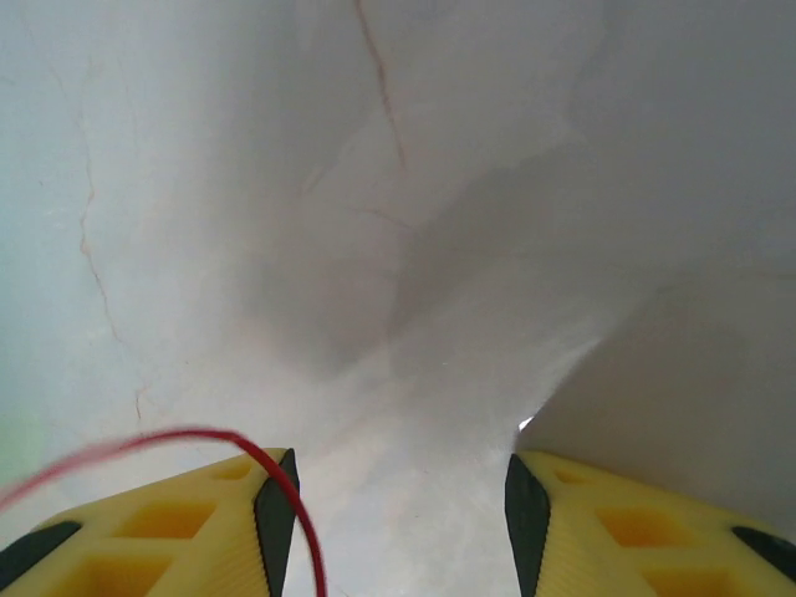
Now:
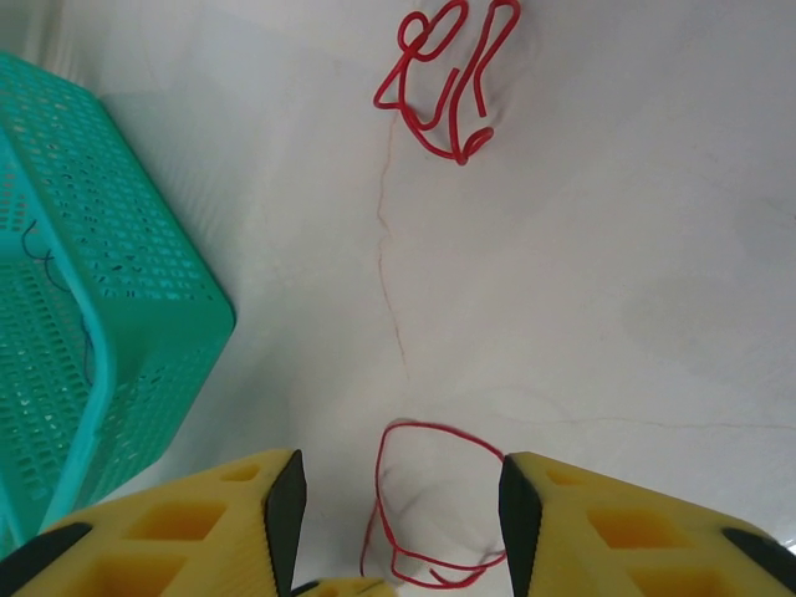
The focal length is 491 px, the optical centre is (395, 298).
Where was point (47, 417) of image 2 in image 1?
out of view
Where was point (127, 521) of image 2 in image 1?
on the gripper
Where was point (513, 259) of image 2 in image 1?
out of view
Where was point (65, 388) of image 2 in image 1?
out of view
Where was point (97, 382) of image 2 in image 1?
out of view
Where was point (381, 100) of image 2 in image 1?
out of view
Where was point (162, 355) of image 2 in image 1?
out of view
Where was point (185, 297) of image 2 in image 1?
out of view
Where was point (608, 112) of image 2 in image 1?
out of view
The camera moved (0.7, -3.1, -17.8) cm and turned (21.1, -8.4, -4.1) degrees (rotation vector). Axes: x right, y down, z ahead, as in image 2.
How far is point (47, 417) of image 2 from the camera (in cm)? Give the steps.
Same point in image 1: out of view, so can't triangulate
Depth ≈ 41.6 cm
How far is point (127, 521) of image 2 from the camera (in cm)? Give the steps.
Same point in image 1: it moves with the camera, so can't triangulate
Depth ≈ 6.4 cm
